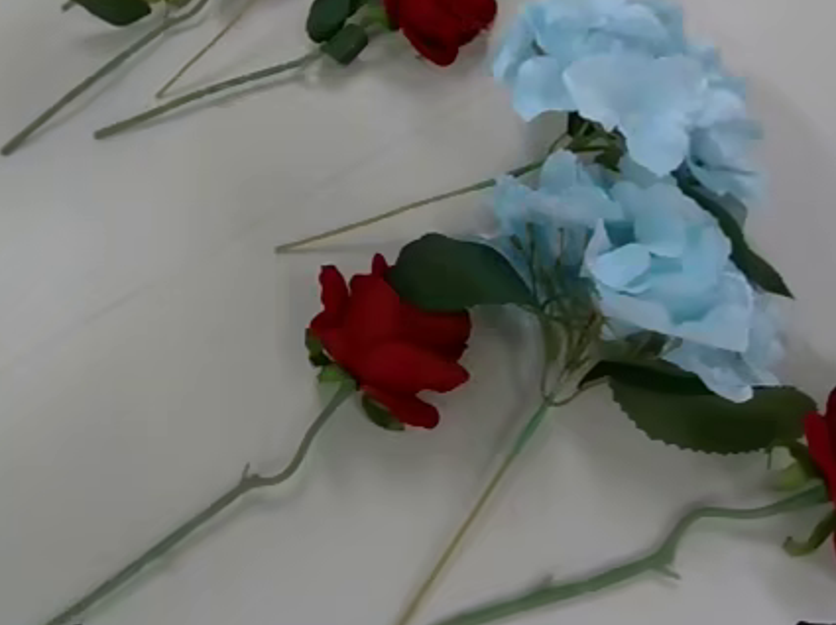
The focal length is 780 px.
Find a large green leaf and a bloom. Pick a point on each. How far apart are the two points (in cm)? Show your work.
Large green leaf: at (429, 272), depth ≈ 37.1 cm
Bloom: at (392, 350), depth ≈ 37.0 cm
Offset in the image plane ≈ 4.2 cm
Depth offset = 37.1 - 37.0 = 0.1 cm
Total distance = sqrt(offset in the image plane^2 + depth offset^2) = sqrt(4.2^2 + 0.1^2) = 4.2 cm
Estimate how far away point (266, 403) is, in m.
0.45
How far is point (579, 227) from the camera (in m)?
0.36
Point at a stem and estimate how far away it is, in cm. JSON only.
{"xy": [665, 555], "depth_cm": 35.8}
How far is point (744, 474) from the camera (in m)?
0.37
